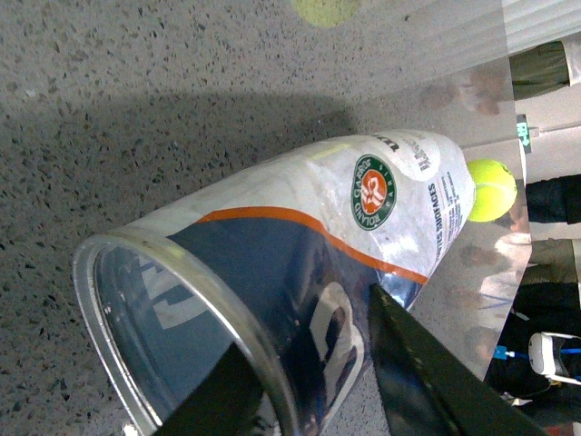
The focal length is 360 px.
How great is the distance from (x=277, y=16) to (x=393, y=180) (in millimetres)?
117

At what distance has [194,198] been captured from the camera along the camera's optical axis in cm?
9.2

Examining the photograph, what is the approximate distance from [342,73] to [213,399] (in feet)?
0.741

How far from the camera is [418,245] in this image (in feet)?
0.450

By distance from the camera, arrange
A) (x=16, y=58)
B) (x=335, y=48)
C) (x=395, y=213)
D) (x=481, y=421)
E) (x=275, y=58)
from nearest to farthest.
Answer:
1. (x=481, y=421)
2. (x=16, y=58)
3. (x=395, y=213)
4. (x=275, y=58)
5. (x=335, y=48)

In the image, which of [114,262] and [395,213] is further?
[395,213]

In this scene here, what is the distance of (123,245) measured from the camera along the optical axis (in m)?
0.074

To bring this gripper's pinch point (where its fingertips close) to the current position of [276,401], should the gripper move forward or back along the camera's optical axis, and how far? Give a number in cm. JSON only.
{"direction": "back", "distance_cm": 3.1}

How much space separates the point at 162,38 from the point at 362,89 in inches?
6.49

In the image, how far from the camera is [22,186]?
96 millimetres

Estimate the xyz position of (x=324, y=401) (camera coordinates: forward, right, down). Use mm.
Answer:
(81, 8, 40)

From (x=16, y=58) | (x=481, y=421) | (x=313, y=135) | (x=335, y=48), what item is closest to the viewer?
(x=481, y=421)

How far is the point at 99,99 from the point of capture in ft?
0.371

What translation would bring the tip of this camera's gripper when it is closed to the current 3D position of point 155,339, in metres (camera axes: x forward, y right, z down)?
(0.012, -0.051, 0.015)

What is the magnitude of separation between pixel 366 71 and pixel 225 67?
0.148 meters

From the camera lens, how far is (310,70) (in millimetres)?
209

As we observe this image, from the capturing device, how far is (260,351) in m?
0.069

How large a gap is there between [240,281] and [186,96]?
9.5cm

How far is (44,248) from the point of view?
0.099m

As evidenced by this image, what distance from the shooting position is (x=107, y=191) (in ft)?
0.370

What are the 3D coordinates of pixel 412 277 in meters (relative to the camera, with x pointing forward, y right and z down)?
(0.132, 0.045, 0.020)

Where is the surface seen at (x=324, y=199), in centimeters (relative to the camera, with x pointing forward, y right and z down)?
(10.2, 1.0, -0.7)

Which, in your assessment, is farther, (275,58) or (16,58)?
(275,58)

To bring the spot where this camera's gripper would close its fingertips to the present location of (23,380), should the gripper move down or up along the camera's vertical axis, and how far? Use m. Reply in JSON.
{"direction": "down", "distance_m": 0.019}

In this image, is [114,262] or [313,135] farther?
[313,135]

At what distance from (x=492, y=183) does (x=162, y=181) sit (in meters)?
0.341

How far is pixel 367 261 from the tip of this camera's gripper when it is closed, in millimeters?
19
